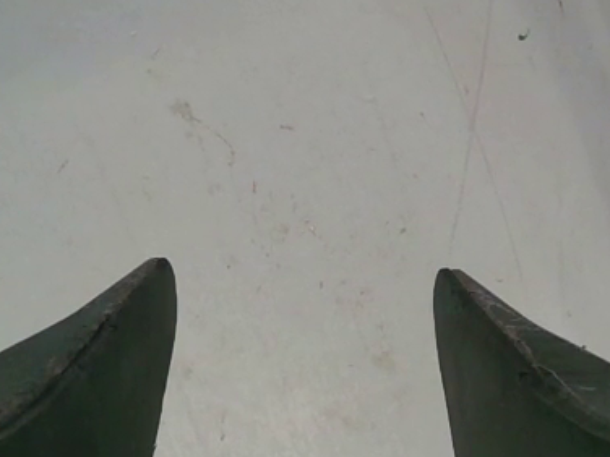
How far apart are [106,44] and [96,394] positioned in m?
0.261

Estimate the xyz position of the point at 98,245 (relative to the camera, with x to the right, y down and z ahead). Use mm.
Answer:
(-94, 7, 319)

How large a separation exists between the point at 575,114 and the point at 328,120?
19.4cm

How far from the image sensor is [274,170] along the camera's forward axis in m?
0.362

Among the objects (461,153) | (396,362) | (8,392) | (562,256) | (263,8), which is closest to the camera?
(8,392)

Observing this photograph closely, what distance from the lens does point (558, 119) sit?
0.460 metres

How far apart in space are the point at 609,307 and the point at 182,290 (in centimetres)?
29.9

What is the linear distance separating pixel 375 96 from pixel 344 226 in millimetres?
77

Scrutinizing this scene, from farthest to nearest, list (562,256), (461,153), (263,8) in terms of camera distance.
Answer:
(562,256), (461,153), (263,8)

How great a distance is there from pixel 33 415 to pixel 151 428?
61 millimetres

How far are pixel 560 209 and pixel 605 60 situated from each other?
11.9cm

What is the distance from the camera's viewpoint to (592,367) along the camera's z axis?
3.61 inches

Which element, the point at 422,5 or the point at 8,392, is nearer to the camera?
the point at 8,392

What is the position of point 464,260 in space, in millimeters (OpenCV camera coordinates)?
(95, 18, 417)

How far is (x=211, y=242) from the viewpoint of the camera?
344mm

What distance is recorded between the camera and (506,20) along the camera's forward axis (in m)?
0.444

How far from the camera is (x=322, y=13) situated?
381 millimetres

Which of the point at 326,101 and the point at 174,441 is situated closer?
the point at 174,441

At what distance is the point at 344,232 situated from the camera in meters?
0.380

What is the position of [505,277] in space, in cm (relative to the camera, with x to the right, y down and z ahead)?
(12.3, 3.0, 43.0)

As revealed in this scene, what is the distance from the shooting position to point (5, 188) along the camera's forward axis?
0.991 feet

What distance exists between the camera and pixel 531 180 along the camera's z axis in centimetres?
44.6

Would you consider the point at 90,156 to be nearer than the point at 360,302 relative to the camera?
Yes
